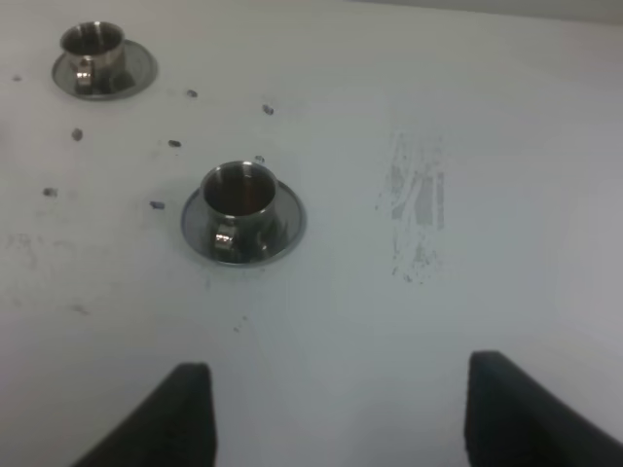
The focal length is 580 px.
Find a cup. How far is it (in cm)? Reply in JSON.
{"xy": [91, 44], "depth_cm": 57.2}
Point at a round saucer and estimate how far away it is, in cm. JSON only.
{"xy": [141, 68], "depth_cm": 58.3}
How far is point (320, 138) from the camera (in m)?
0.538
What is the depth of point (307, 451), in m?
0.356
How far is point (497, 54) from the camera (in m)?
0.636
